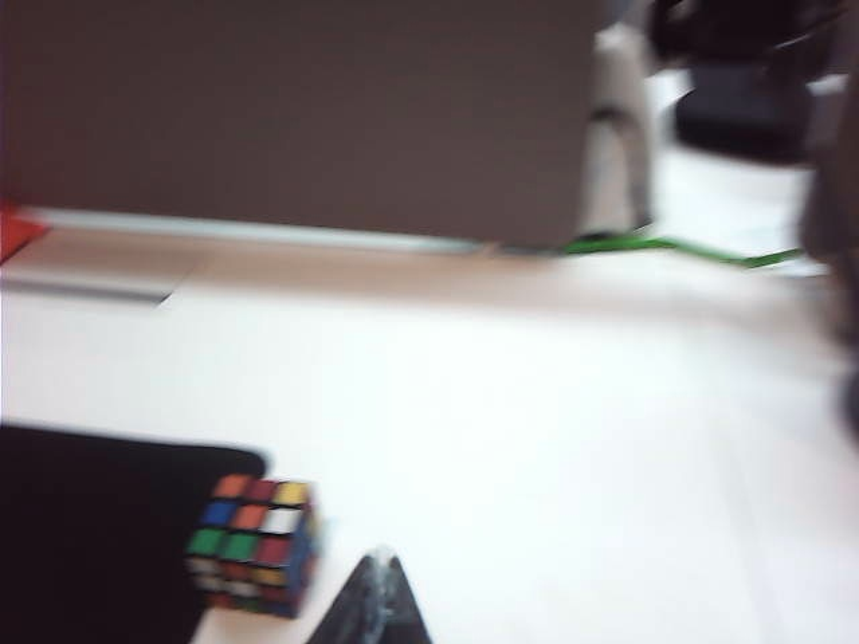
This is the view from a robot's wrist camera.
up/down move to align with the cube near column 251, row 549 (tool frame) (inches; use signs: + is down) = 8.2
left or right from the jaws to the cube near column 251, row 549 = left
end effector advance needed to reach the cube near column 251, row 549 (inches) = 6.4
